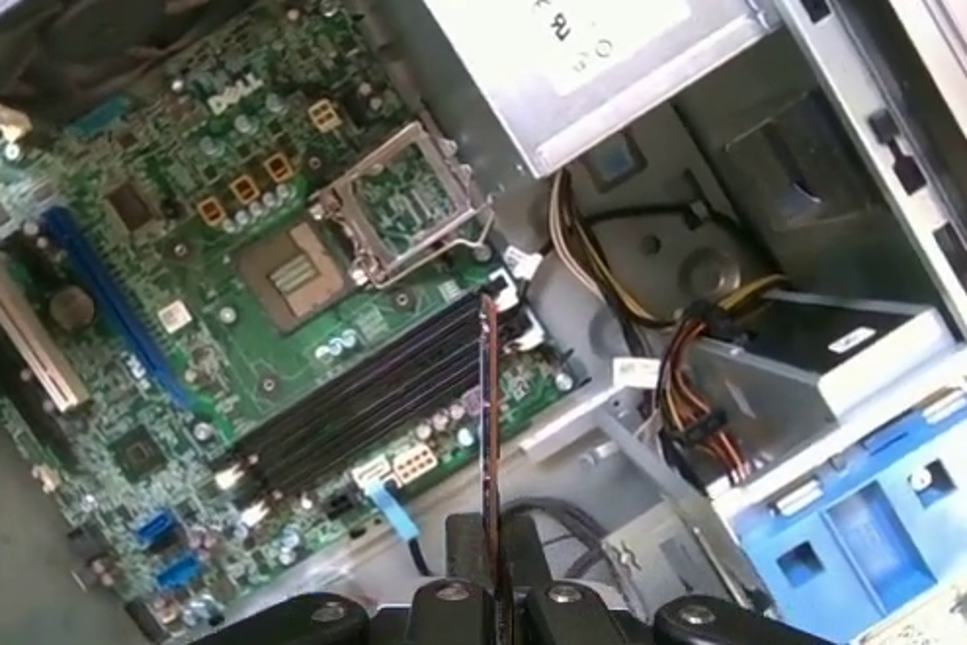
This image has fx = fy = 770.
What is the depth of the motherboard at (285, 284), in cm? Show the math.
Physical size ≈ 25.0 cm
Endpoints: (21, 449), (467, 171)
Size in the image = √((467 − 21)² + (449 − 171)²) = 526 px
Depth = focal length × physical size ÷ size in the image = 770 × 25.0 ÷ 526 = 36.6 cm
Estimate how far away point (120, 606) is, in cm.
37.3
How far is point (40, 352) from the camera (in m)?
0.35
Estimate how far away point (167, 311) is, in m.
0.36
